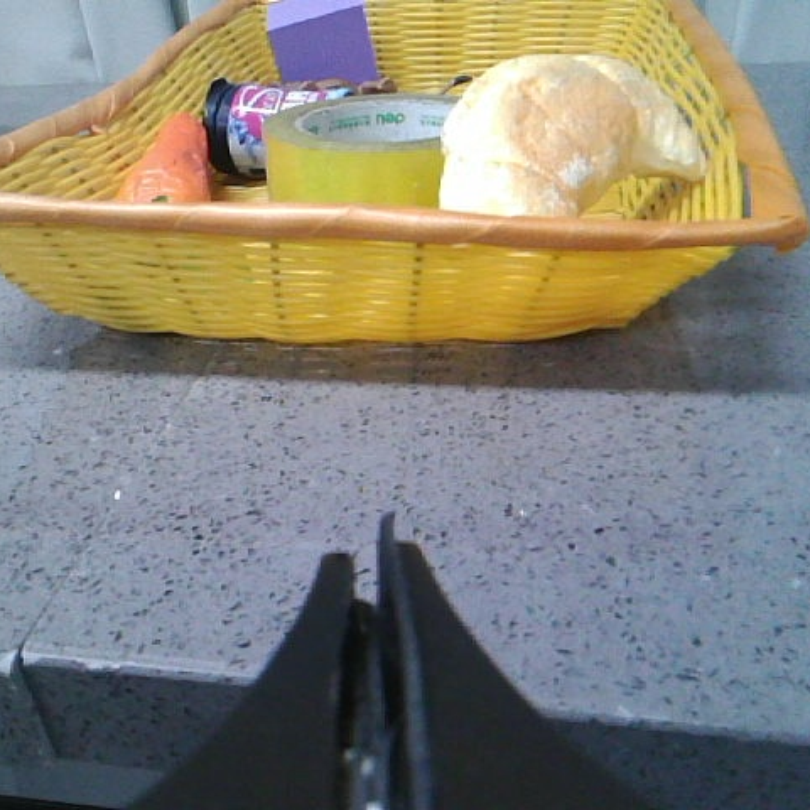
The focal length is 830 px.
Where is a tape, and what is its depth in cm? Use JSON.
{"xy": [355, 152], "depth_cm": 32.2}
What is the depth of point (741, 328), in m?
0.30
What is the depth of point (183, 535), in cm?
22.6
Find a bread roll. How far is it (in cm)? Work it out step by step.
Pixel: (566, 135)
Opposite edges: (441, 135), (697, 135)
Apparent span = 697 − 441 = 256 px
True span ≈ 9.1 cm
Depth = focal length × true span ÷ apparent span = 830 × 9.1 ÷ 256 = 29.5 cm
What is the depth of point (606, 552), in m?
0.21
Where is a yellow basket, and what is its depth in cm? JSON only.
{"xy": [329, 280], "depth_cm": 27.9}
